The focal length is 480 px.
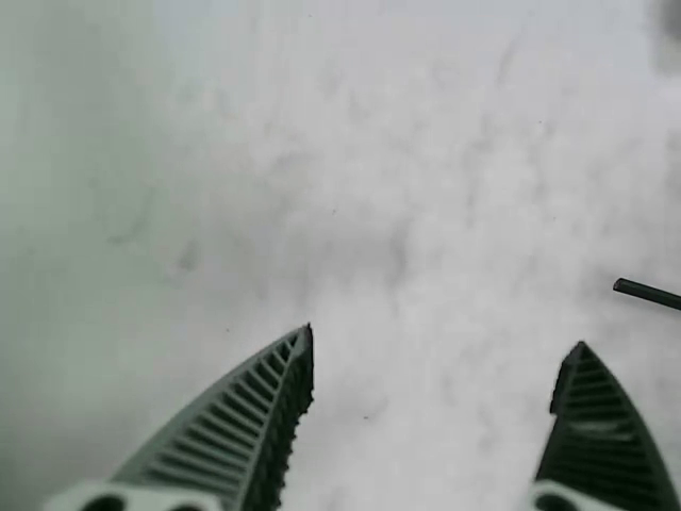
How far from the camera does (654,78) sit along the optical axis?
0.599ft

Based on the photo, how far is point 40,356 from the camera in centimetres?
18.4

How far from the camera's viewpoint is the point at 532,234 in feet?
0.60

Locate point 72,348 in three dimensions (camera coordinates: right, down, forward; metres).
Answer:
(-0.102, 0.035, 0.184)

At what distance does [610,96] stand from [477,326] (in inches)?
3.98

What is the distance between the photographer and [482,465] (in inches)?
6.95

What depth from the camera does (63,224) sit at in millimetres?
188

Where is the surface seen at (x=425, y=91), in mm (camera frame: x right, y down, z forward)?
(33, -64, 187)

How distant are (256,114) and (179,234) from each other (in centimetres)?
5.6

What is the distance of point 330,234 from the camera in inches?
7.27

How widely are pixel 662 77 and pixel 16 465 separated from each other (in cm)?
28.6

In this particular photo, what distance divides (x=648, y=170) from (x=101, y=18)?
8.72 inches

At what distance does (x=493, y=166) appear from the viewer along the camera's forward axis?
0.604 feet

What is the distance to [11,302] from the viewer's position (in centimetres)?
18.6

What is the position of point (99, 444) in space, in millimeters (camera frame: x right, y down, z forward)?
(-90, 70, 181)

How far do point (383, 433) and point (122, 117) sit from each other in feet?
0.52

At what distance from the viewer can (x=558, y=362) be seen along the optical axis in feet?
0.58

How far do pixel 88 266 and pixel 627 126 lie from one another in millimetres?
213
